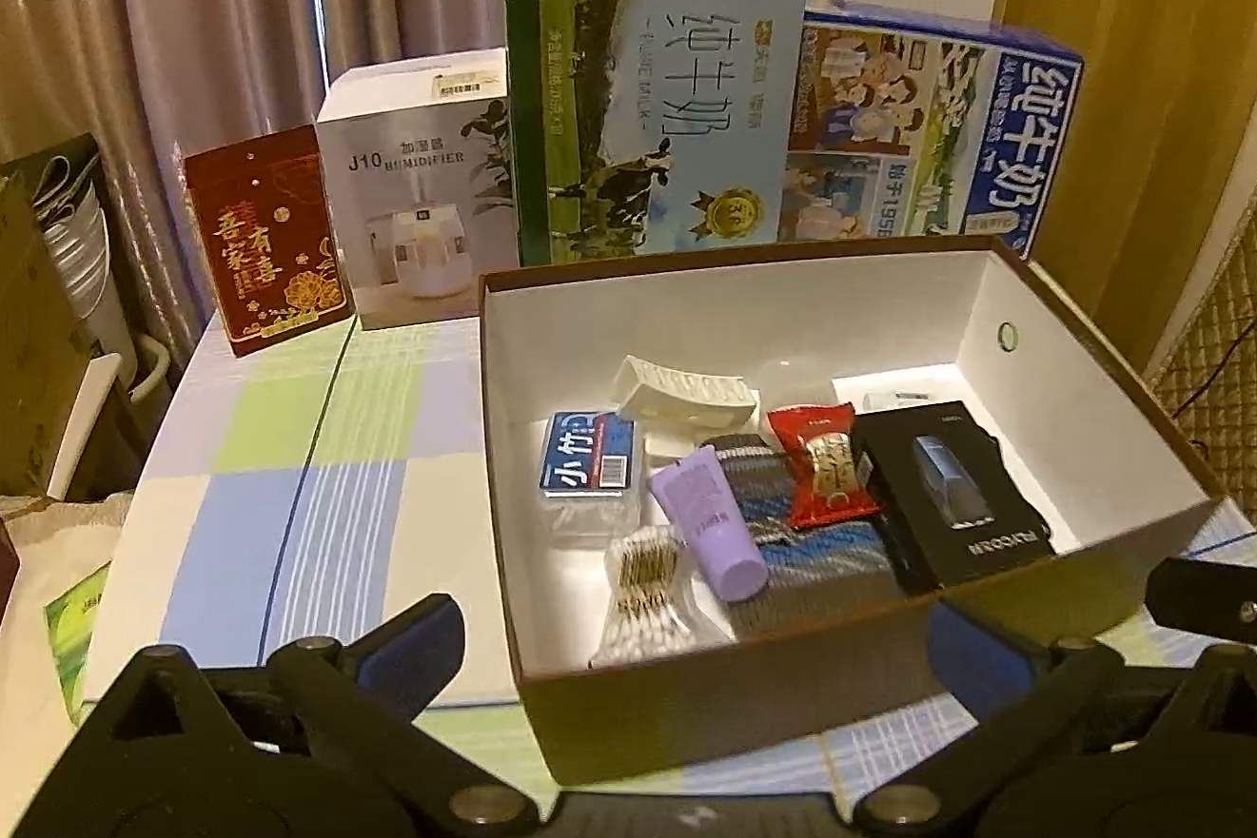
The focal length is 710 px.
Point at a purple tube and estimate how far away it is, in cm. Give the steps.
Position in the image: (711, 525)
Opposite edges: (685, 544), (741, 514)
Span in pixels = sqrt((741 - 685)**2 + (544 - 514)**2) = 64 px
True span ~ 3.2 cm
Depth = focal length * true span / span in pixels = 710 * 3.2 / 64 = 35.5 cm
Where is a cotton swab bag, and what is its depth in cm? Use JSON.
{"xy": [644, 587], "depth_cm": 34.4}
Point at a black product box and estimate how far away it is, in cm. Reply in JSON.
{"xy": [953, 492], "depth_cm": 37.2}
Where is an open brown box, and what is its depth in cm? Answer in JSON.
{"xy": [744, 682], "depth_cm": 24.4}
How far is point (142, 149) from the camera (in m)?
1.023
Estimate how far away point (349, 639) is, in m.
0.333
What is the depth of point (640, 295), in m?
0.407
